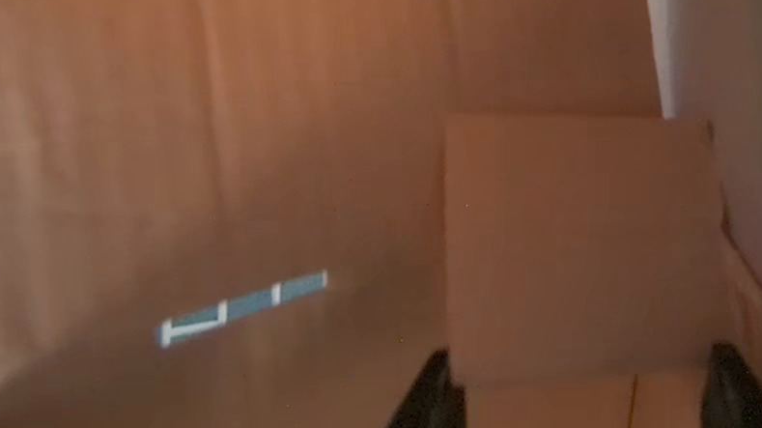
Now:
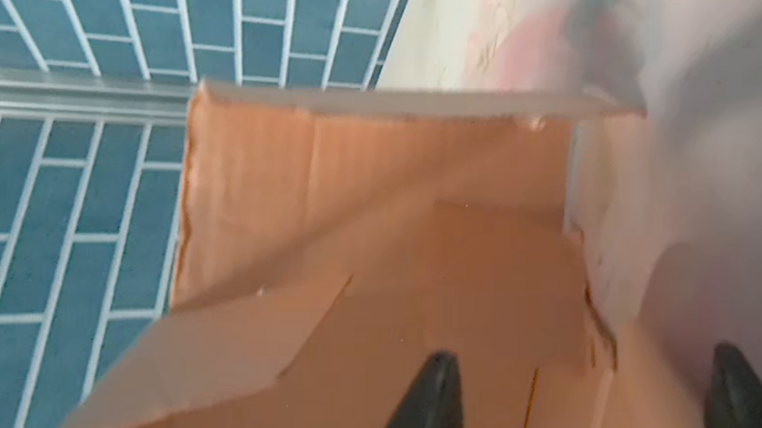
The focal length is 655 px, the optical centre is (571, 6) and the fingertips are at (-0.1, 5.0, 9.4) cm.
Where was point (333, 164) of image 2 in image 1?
[254, 72]
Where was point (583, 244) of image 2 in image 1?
[715, 144]
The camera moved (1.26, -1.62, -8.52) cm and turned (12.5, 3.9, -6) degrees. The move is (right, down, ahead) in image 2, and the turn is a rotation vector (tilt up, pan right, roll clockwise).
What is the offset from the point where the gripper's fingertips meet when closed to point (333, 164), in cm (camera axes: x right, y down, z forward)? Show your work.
Match in image 1: (254, 72)
Lens distortion: small
Without the rotation = (254, 72) rotated by (-12.5, -3.9, 6) degrees = (168, 188)
Disparity in x = 168 - 333 = -165 px
Pixels from centre = 168 - 571 = -403 px
Depth = (focal length × move right - pixels from centre × move ahead) / disparity = (655 × 1.26 - (-403) × (-8.52)) / (-165) = (825.3 - 3433.56) / (-165) = -2608.26 / (-165) = 15.8 cm
Right of the camera ≈ -5.8 cm
Down from the camera ≈ 3.6 cm
From the fingertips = (right, down, depth) - fingertips = (-5.8, 3.6, 15.8) - (-0.1, 5.0, 9.4) = (-5.7, -1.4, 6.4) cm
Between the fingers? no
